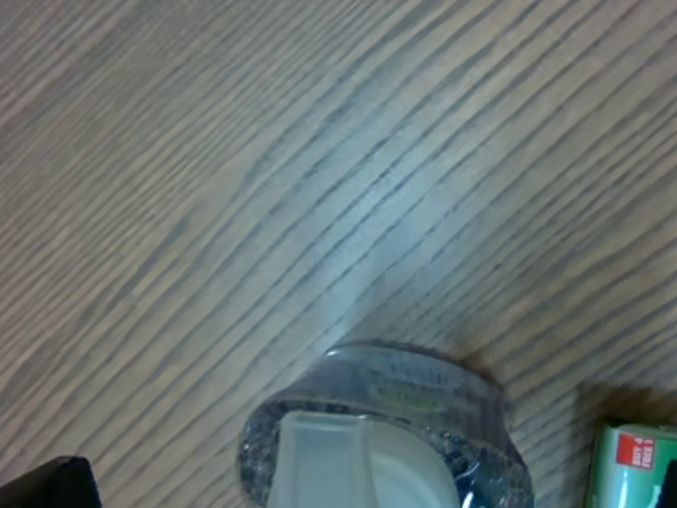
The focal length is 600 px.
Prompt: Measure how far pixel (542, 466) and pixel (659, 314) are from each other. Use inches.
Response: 3.1 inches

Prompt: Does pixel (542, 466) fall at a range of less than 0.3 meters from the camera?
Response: Yes

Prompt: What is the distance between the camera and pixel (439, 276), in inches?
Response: 9.8 inches

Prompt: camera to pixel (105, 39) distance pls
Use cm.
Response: 28.0 centimeters

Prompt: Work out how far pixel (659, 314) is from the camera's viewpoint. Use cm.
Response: 23.1 centimeters

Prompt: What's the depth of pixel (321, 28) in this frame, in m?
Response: 0.259 meters

